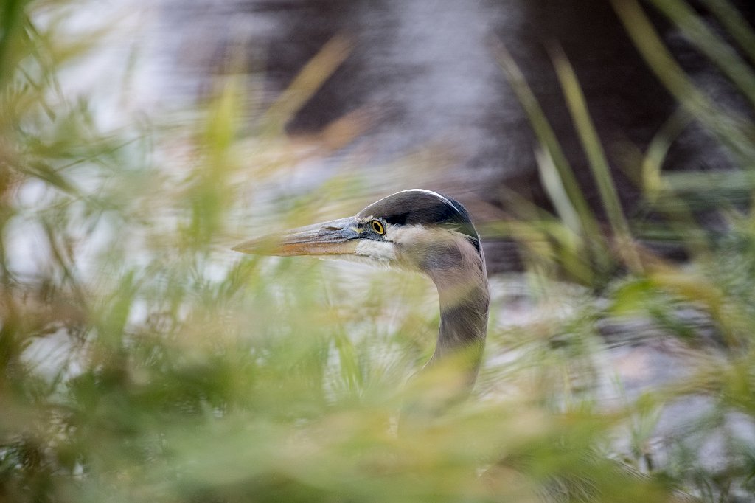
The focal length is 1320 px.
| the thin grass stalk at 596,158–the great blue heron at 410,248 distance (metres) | 0.26 |
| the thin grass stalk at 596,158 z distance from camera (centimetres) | 160 |
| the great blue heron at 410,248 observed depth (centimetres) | 153 |
